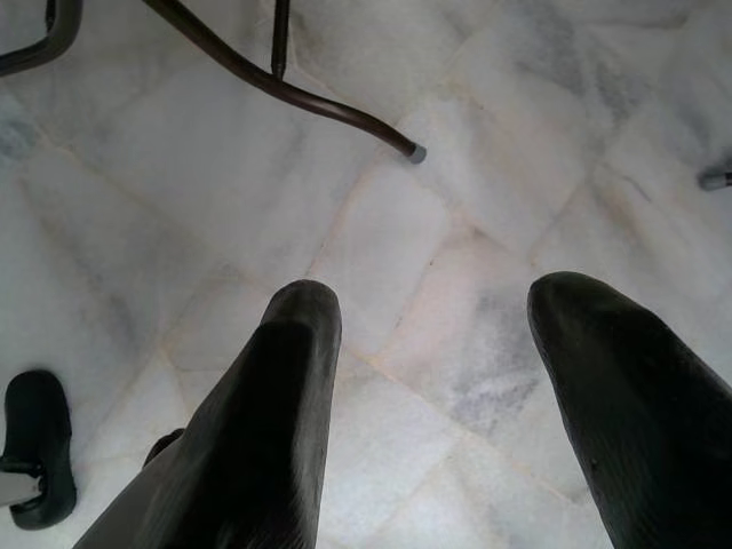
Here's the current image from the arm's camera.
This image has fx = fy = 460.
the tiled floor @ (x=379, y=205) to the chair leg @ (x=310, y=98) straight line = 0.190 m.
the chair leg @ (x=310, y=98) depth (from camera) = 0.541 m.
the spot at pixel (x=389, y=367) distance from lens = 0.662 m.
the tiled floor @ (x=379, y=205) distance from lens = 0.675 m.
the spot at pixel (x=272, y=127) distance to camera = 0.666 m.
